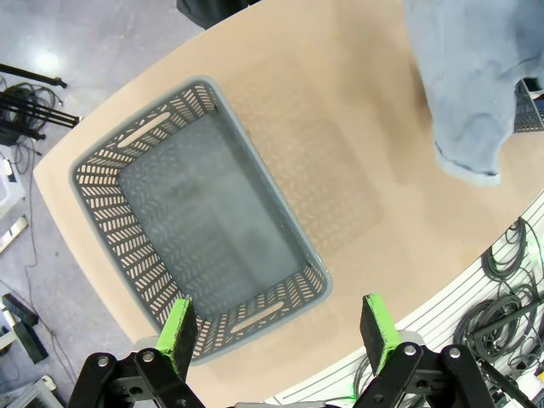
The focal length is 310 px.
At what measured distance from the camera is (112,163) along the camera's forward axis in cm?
40.4

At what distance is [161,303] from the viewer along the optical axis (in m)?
0.392

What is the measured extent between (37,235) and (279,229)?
5.134ft

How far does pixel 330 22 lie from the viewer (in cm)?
44.6

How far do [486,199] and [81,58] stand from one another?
1.783 meters

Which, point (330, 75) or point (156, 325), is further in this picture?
point (330, 75)

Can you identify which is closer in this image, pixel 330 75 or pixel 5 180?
pixel 330 75

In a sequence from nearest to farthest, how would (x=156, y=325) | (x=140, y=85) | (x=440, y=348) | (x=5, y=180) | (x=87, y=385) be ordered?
(x=87, y=385) < (x=156, y=325) < (x=140, y=85) < (x=440, y=348) < (x=5, y=180)

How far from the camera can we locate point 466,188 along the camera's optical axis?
1.550ft

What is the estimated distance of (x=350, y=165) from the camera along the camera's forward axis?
0.465m

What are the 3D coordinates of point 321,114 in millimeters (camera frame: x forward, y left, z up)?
(458, -79, 141)

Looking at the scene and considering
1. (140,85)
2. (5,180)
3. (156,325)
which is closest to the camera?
(156,325)

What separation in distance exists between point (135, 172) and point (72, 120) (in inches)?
42.12

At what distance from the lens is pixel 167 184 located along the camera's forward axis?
0.456 metres

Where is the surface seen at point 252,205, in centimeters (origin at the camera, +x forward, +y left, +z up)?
(46.0, 2.8, 0.0)

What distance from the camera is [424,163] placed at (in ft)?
1.533

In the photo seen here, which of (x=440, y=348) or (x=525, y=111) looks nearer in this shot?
(x=525, y=111)

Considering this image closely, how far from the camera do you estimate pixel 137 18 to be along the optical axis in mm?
1263

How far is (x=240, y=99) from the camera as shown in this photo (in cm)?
45.4

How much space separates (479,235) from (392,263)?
193mm

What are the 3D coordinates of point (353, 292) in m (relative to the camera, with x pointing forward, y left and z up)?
(0.480, -0.136, -0.144)

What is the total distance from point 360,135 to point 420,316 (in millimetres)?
464

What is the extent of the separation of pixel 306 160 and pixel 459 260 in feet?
1.104
